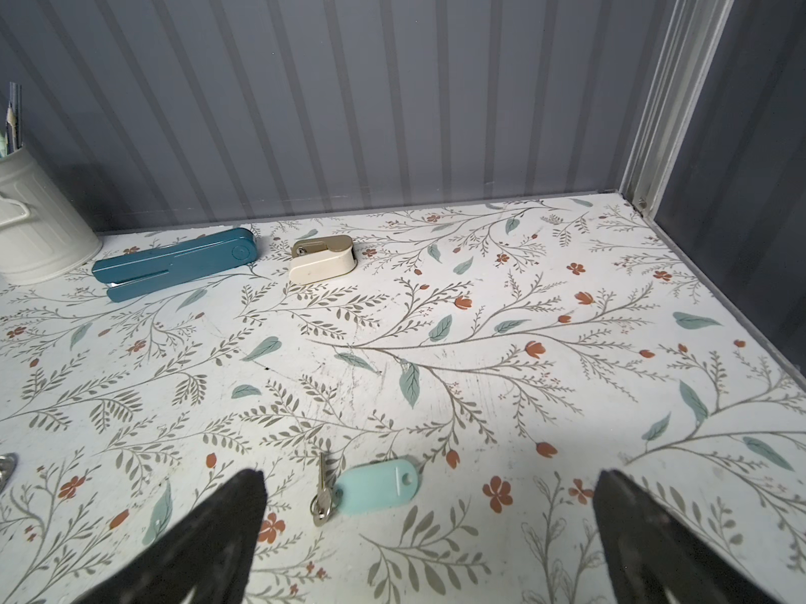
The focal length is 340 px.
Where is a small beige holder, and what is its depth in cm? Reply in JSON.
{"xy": [323, 258], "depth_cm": 33.1}
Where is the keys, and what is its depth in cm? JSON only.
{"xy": [378, 488], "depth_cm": 19.7}
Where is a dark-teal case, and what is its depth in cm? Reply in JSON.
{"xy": [174, 265], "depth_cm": 34.4}
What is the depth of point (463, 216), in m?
0.41
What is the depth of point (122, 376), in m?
0.27
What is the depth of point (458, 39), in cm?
36.3
